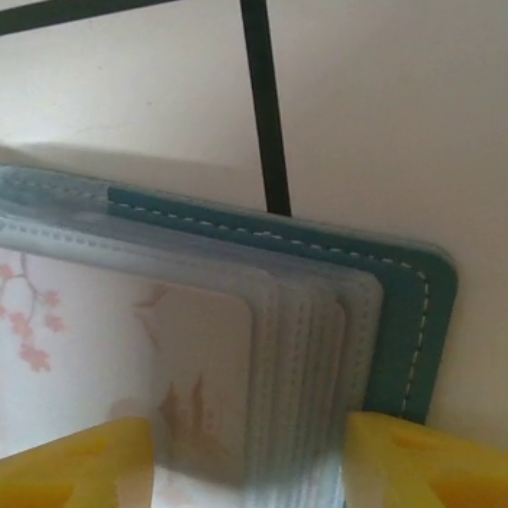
Say the move that gets the fingers lined up with the pale credit card @ <107, 345>. In meters, please. Return JSON. Use signs: + is right and up.
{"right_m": -0.023, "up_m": 0.015}

If the hand keeps moving straight where it points, how far until the fingertips are level with the pale credit card @ <107, 345>? In meters, please. Return JSON.
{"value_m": 0.006}

